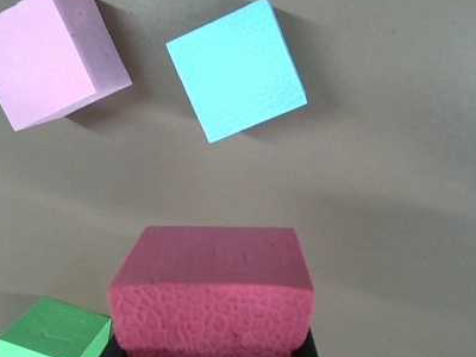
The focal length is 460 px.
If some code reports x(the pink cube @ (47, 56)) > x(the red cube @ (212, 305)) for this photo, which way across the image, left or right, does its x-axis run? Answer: Left.
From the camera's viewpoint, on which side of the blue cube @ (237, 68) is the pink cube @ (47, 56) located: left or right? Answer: Left.
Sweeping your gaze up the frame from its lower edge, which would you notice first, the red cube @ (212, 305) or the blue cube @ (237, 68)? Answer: The red cube.
